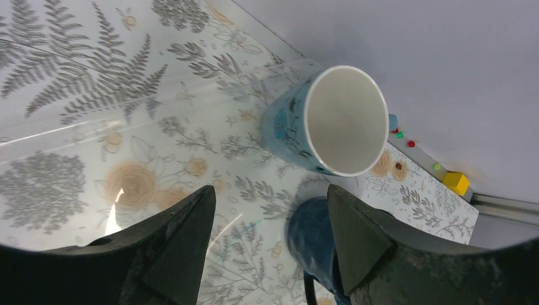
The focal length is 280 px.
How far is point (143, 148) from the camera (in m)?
0.238
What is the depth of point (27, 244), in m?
0.206
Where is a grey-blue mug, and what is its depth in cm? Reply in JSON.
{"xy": [324, 127], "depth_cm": 24.5}
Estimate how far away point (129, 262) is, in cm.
6.1
